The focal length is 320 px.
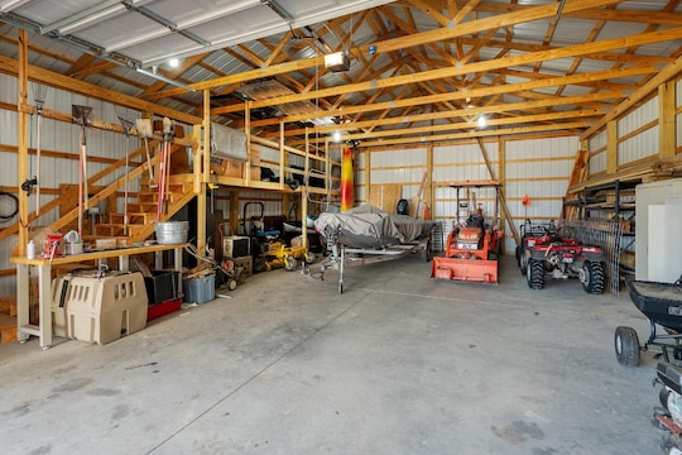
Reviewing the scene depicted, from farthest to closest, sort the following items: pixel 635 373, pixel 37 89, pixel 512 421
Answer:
pixel 37 89, pixel 635 373, pixel 512 421

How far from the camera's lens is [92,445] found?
7.67 feet

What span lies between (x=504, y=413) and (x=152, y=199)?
22.4ft

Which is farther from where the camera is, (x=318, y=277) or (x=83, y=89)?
(x=318, y=277)

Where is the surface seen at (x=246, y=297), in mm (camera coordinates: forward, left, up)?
(6284, 1818, -1342)

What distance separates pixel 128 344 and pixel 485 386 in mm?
4184

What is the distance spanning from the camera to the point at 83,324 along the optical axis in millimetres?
4155

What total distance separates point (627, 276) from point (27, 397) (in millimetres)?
10505

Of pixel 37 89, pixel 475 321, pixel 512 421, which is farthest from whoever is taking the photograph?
pixel 37 89

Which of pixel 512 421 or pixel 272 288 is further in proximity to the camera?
pixel 272 288

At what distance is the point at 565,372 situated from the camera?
3.31 meters

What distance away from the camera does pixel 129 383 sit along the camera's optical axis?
3179 mm

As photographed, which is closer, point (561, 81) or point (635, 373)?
point (635, 373)

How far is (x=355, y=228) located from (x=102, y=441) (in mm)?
5305

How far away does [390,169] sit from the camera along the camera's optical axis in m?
14.1

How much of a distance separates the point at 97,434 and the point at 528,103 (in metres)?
9.44

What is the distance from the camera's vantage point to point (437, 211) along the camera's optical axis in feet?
43.3

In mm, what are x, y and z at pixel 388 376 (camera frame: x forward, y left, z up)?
(3269, -480, -1483)

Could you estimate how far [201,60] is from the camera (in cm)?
657

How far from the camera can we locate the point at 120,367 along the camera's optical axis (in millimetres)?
3512

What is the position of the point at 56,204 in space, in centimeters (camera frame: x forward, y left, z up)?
(593, 523, 45)

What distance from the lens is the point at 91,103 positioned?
6.82m

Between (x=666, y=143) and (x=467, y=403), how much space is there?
22.6ft
